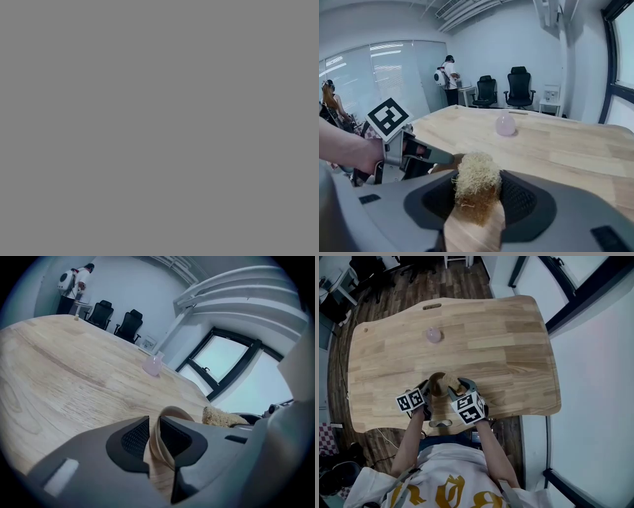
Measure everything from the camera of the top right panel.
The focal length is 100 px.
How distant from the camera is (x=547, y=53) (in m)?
1.423

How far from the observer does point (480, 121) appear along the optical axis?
1.680 ft

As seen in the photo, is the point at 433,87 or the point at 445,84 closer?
the point at 445,84

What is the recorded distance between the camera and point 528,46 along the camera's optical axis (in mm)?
1573

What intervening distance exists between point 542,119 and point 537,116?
0.036 metres

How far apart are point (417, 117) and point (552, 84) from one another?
3337 millimetres

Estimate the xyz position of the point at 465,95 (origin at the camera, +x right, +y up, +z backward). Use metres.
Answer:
(-0.319, 0.835, -2.563)

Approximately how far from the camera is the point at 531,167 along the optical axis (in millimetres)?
208

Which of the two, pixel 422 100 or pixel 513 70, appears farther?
pixel 422 100

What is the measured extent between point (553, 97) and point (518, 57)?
3.934ft

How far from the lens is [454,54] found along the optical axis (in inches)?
105.07

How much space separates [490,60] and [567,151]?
104.50 inches

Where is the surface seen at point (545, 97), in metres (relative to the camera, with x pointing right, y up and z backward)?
(1.438, 0.609, -1.710)

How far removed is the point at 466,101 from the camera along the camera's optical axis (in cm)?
266.5

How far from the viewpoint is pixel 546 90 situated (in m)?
1.712

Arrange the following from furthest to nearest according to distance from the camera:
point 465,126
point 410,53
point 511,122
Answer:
point 410,53
point 465,126
point 511,122

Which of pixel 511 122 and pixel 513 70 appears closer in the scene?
pixel 511 122

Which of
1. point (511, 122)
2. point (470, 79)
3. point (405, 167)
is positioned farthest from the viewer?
point (470, 79)

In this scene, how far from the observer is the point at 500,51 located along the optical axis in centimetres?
195.3

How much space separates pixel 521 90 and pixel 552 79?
0.741 m

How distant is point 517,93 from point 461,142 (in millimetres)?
2122

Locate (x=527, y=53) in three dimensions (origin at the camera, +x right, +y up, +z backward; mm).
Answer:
(1122, 1603, -1651)

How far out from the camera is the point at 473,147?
1.046 feet
